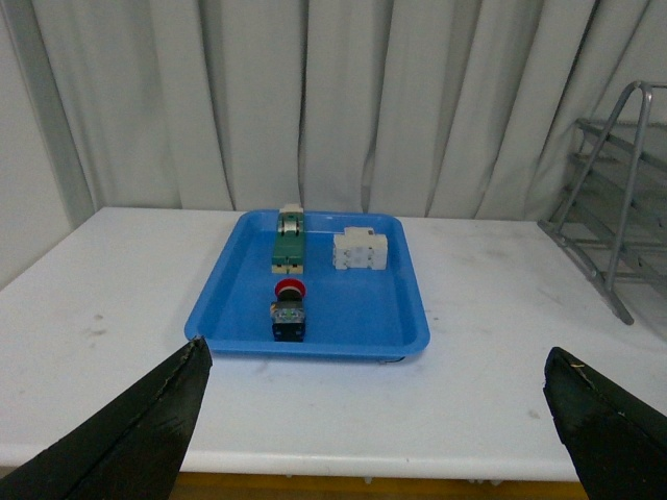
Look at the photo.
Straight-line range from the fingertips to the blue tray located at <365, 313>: 0.432m.
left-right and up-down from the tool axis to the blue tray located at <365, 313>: 0.032m right and 0.258m down.
